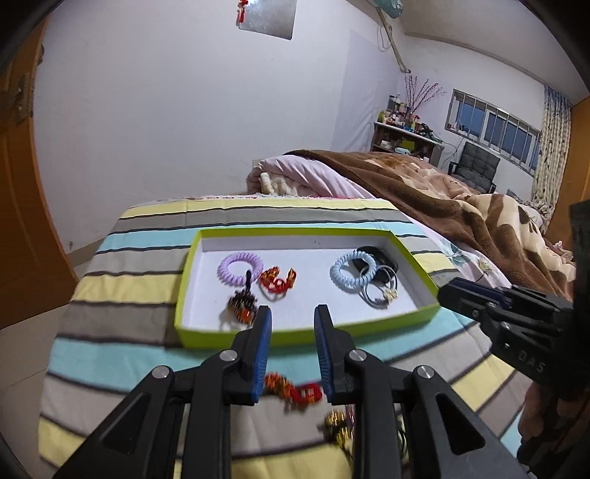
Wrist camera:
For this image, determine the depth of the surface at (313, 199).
~17.8 inches
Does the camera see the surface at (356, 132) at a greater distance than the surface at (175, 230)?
Yes
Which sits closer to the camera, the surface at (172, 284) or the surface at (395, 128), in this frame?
The surface at (172, 284)
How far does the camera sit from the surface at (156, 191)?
~42.2 inches
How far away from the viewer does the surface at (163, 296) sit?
~8.6 inches
